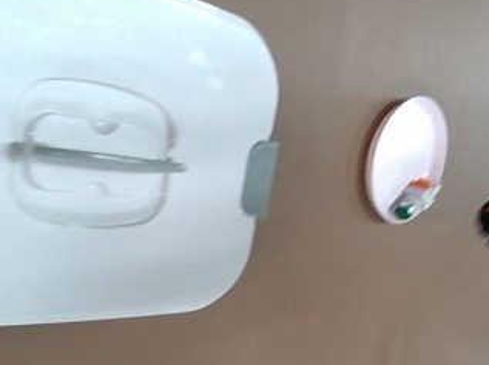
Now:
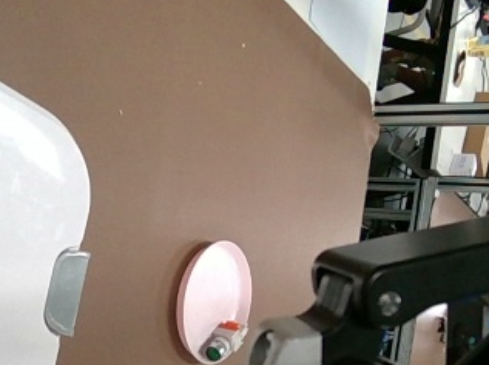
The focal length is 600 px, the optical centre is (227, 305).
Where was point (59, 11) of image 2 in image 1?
out of view
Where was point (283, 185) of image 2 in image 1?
out of view
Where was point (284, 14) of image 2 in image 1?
out of view
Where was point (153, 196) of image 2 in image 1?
[342, 60]
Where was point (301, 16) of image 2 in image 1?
out of view
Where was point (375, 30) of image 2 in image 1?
out of view
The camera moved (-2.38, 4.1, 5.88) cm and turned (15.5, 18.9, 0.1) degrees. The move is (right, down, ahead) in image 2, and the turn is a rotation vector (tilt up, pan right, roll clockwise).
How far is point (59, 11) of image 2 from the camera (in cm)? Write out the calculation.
Match in image 1: out of view, so can't triangulate
Depth ~ 58.2 cm
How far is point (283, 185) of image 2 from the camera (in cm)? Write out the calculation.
Match in image 1: out of view, so can't triangulate
Depth ~ 103.4 cm
